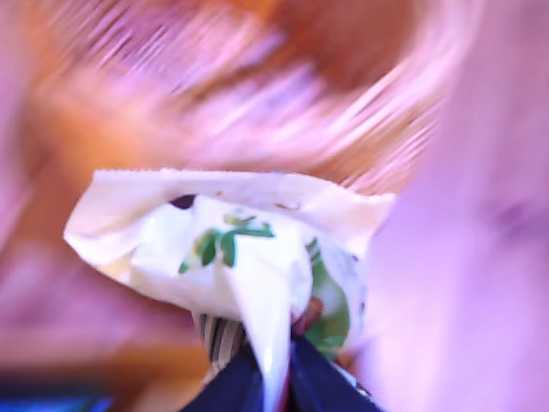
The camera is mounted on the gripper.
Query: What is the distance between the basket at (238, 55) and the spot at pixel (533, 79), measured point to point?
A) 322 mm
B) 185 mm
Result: B
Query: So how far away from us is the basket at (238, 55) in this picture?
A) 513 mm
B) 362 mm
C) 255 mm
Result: B
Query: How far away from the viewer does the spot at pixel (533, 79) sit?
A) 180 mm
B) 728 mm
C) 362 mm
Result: C
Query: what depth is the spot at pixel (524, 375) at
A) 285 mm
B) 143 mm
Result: A
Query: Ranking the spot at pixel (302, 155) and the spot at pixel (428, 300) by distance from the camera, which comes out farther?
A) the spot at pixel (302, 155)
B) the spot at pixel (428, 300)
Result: B
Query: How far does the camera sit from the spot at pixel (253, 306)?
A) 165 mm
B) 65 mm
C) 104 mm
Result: C
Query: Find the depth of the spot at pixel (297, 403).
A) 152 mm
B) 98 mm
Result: B
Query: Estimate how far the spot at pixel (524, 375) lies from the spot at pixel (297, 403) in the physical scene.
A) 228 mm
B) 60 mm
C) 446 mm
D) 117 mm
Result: A
